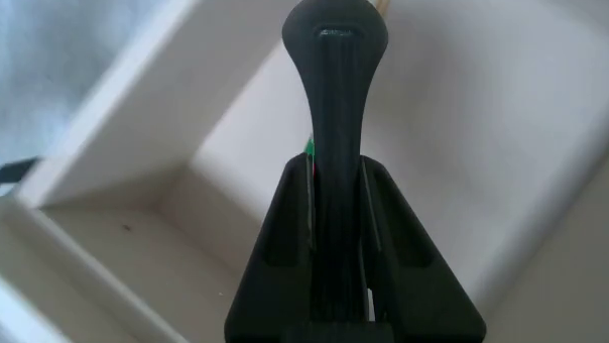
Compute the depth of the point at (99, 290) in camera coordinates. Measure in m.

approximately 0.21 m

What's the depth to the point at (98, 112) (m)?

approximately 0.22 m

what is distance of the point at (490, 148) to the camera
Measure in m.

approximately 0.33 m

